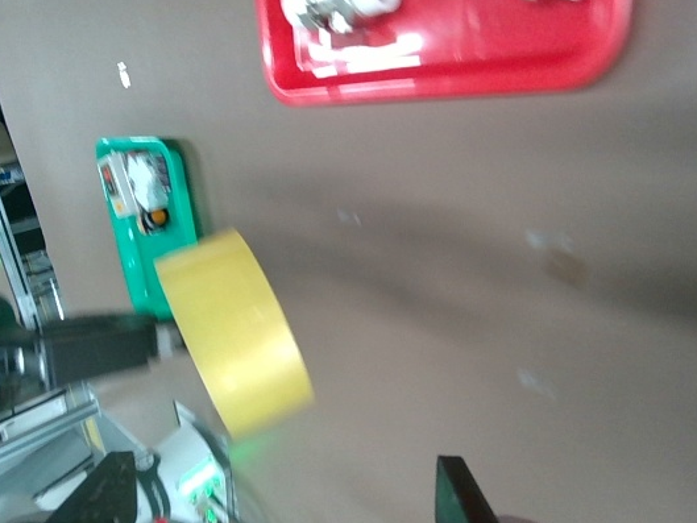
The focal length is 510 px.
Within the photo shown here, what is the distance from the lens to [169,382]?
3.390 feet

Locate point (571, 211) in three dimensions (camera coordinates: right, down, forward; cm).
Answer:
(16.4, -3.7, 38.4)

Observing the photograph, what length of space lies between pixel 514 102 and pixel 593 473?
315mm

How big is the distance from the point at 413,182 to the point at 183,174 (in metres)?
0.393

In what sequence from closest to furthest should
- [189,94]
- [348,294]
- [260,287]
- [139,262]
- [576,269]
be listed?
1. [260,287]
2. [576,269]
3. [348,294]
4. [189,94]
5. [139,262]

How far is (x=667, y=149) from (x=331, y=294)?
1.190 feet

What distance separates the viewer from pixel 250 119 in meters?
0.601

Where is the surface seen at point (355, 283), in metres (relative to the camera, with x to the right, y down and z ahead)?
(0.007, 0.025, 0.565)

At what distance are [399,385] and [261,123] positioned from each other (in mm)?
337

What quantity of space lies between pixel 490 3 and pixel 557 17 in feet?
0.169

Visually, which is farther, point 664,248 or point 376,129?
point 376,129

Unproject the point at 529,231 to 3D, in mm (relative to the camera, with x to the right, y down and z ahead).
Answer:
(142, -24, 411)

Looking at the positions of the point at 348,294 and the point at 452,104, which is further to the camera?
the point at 348,294

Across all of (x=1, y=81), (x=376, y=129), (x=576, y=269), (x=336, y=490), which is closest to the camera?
(x=576, y=269)

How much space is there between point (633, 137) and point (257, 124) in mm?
393

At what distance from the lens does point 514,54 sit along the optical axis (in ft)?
1.230

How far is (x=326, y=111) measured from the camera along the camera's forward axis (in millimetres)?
518

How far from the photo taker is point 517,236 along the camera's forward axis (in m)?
0.420

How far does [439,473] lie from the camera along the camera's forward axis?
13.7cm

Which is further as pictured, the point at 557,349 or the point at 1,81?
the point at 1,81

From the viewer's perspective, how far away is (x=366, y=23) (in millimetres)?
443

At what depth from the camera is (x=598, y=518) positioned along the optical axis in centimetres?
44.5

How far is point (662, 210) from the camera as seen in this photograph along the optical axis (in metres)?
0.344
